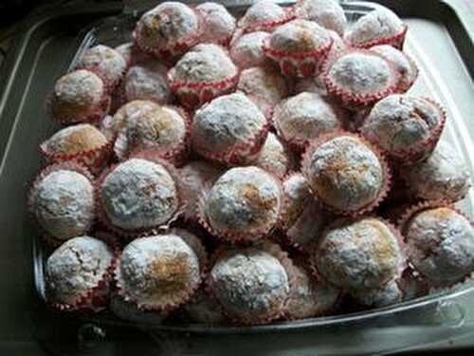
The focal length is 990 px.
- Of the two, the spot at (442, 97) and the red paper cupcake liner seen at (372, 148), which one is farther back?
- the spot at (442, 97)
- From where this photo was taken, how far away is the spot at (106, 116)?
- 511 mm
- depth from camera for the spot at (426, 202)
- 445 mm
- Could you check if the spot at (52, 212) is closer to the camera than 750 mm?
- yes
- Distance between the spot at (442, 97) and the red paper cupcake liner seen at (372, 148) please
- 110 mm
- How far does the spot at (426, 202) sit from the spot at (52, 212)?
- 168 mm
